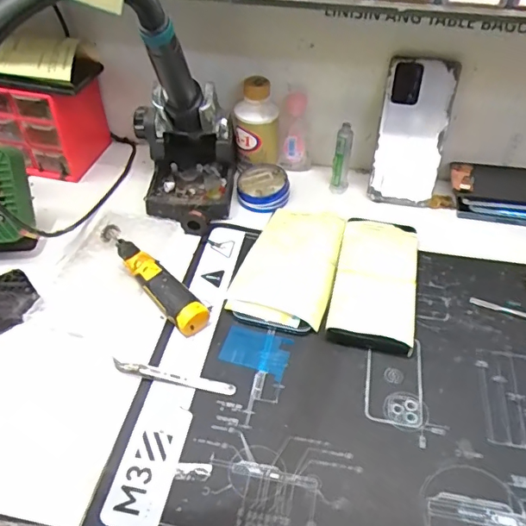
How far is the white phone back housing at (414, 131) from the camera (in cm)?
57.5
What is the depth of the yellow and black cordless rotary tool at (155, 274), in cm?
50.6
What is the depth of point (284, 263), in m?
0.52
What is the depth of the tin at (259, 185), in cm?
60.8
